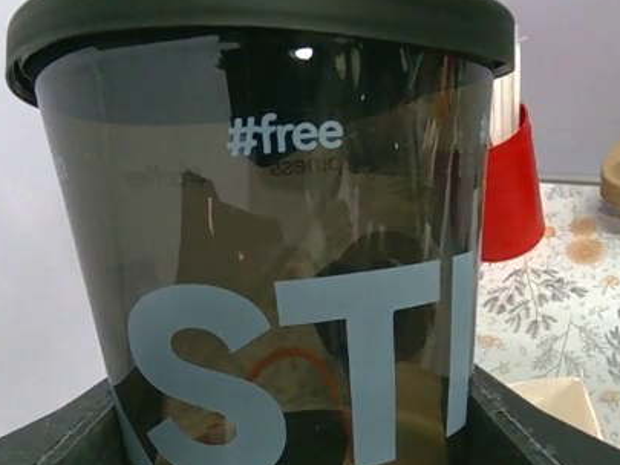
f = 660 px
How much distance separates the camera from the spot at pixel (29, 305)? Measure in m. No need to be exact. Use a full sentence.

The spot at pixel (29, 305) has a depth from the camera of 0.61 meters.

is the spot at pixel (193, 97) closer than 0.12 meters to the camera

Yes

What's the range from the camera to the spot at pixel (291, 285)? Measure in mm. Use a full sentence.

Relative to the camera, the spot at pixel (291, 285) sits at a depth of 92 millimeters.

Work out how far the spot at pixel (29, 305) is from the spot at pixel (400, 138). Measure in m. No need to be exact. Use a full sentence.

Going straight from the spot at pixel (29, 305) to the spot at pixel (400, 138) covers 0.59 meters.

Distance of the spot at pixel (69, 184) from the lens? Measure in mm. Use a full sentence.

The distance between the lens and the spot at pixel (69, 184) is 103 millimeters.

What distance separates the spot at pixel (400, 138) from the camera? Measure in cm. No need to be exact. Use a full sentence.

The z-distance from the camera to the spot at pixel (400, 138) is 9 centimeters.

